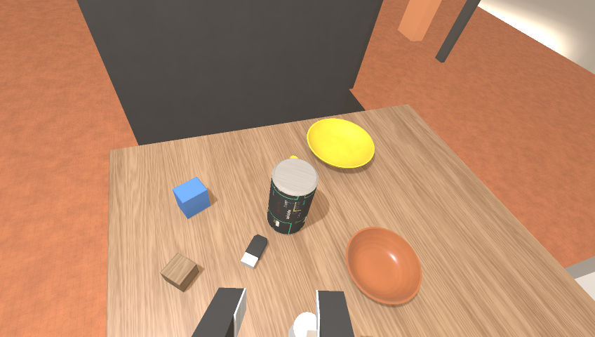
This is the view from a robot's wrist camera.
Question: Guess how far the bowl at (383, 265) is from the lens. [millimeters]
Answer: 442 millimeters

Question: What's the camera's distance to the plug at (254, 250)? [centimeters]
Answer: 41.7 centimeters

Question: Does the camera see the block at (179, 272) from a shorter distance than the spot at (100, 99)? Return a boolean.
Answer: True

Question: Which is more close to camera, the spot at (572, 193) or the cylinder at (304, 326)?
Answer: The cylinder at (304, 326)

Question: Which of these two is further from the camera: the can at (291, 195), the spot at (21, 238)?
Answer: The spot at (21, 238)

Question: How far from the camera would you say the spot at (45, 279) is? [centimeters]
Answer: 114.5 centimeters

